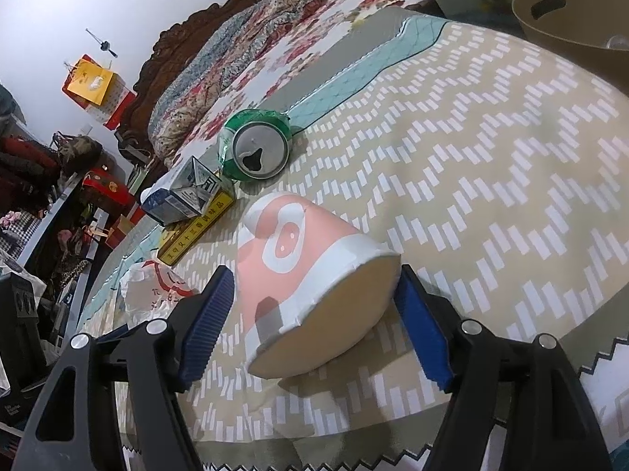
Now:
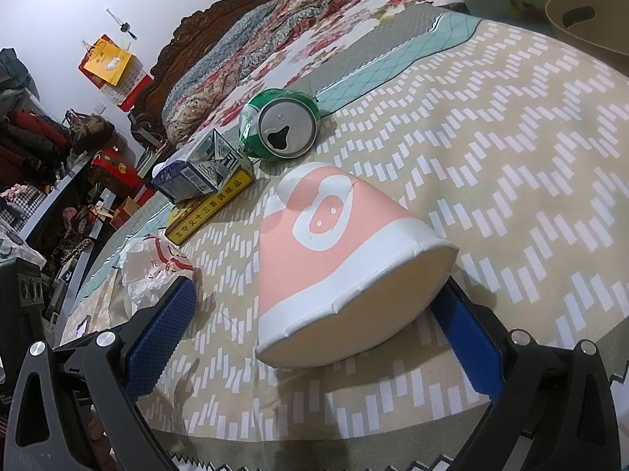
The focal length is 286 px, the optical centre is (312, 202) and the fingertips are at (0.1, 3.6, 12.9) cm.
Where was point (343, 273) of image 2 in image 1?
[303, 290]
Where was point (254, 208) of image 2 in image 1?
[235, 229]
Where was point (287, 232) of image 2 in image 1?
[258, 258]
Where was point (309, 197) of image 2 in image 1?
[272, 226]
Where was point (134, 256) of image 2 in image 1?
[135, 285]
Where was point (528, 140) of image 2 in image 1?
[485, 150]
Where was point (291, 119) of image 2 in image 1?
[263, 141]
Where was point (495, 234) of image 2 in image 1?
[449, 248]
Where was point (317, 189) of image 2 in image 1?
[277, 218]
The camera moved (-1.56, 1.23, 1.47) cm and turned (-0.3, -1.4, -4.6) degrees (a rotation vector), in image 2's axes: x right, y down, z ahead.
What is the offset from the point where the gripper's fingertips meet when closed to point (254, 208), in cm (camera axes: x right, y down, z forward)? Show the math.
Same point in image 1: (235, 229)
Lens distortion: too large to triangulate
Depth by eye ~ 25.2 cm
Right of the camera = (x - centre x) * depth / focal length = (254 - 312) * 25.2 / 286 = -5.1 cm
Down from the camera = (y - centre y) * depth / focal length = (208 - 202) * 25.2 / 286 = 0.5 cm
Offset = (right, down, depth) - fingertips = (-5.1, 0.5, 25.2) - (0.1, 3.6, 12.9) = (-5.2, -3.1, 12.3) cm
Between the fingers? no
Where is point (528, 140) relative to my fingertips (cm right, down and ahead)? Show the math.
Same point in image 1: (485, 150)
Lens distortion: too large to triangulate
Depth by eye ~ 12.3 cm
Right of the camera ~ 12.1 cm
Down from the camera ~ -3.5 cm
Offset = (right, down, depth) - fingertips = (12.1, -3.5, 12.3) - (0.1, 3.6, 12.9) = (12.0, -7.1, -0.6) cm
Between the fingers? no
